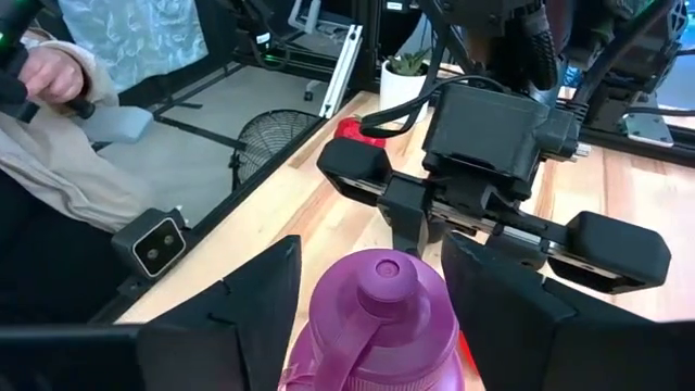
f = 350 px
whats closer to the camera the surface at <387, 32> or the surface at <86, 36> Answer: The surface at <387, 32> is the nearer one.
whats closer to the camera the surface at <71, 123> or the surface at <139, 60> Answer: The surface at <71, 123> is the nearer one.
whats closer to the camera the surface at <454, 118> or the surface at <363, 292> Answer: The surface at <363, 292> is the nearer one.
